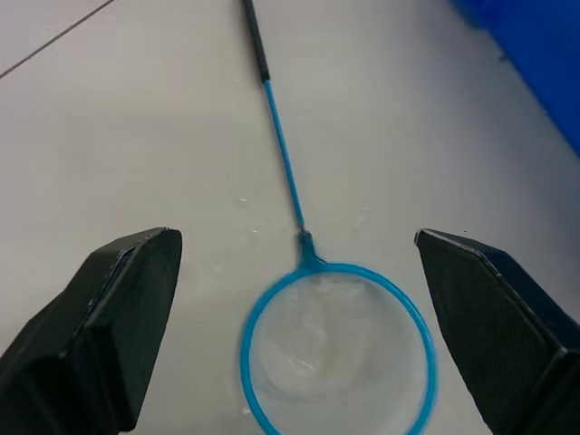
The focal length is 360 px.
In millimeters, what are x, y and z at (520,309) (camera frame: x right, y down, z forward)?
(41, 16, 62)

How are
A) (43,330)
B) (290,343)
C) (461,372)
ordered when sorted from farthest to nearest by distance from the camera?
(290,343) > (461,372) > (43,330)

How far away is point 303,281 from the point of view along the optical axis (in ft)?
0.463

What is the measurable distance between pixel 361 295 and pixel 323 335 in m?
0.022

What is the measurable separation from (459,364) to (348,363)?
0.066 m

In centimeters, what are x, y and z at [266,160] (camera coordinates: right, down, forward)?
(-1.0, -2.4, 15.2)

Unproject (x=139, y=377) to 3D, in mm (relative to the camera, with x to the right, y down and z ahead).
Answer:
(-30, 32, 69)

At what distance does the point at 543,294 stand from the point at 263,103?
0.129 meters

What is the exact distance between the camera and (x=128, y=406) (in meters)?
0.065

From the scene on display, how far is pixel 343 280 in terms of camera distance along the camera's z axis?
0.142 m

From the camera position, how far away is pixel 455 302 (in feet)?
0.268

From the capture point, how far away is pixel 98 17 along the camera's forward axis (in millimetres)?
171

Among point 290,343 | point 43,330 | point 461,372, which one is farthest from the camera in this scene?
point 290,343

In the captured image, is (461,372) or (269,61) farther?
(269,61)

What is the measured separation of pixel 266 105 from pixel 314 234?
0.204 feet

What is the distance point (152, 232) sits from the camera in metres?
0.087

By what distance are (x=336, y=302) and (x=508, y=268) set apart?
80 mm

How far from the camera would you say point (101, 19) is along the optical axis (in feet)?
0.559

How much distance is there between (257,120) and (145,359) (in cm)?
11.2

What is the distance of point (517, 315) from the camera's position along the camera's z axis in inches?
2.44

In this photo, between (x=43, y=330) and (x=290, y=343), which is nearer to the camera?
(x=43, y=330)

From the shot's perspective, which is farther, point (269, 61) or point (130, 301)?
point (269, 61)

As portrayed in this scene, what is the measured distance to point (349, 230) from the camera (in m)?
0.145
